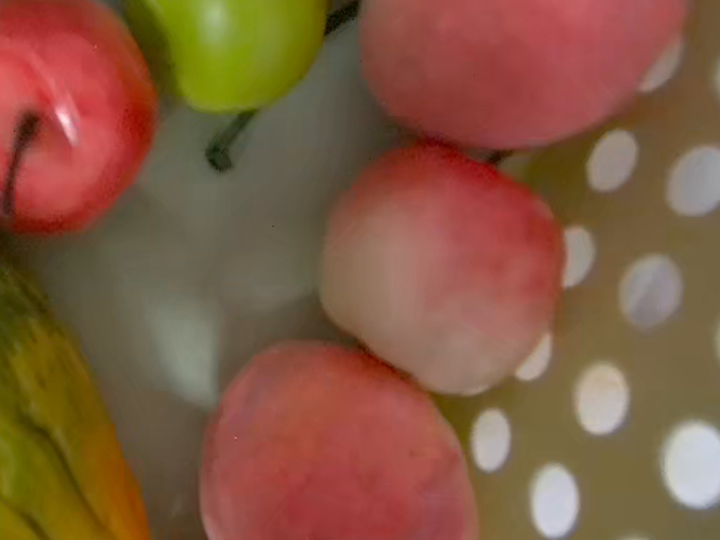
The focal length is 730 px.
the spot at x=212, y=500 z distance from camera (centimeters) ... 13.4
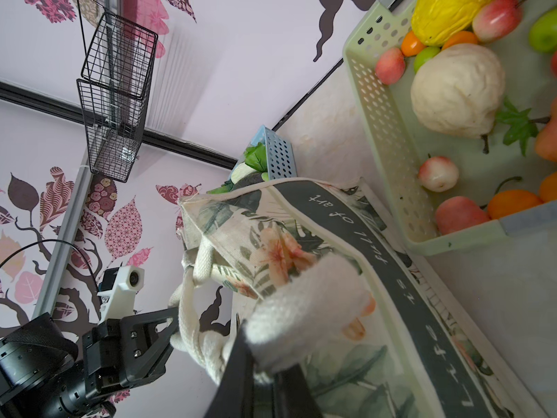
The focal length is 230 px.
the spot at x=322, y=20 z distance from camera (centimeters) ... 43.8
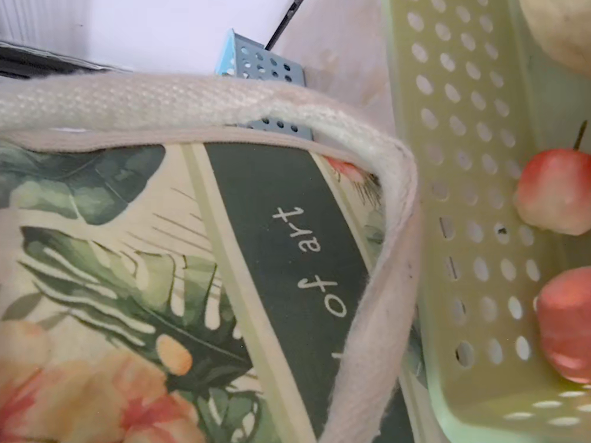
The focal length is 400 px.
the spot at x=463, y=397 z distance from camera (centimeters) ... 12.5
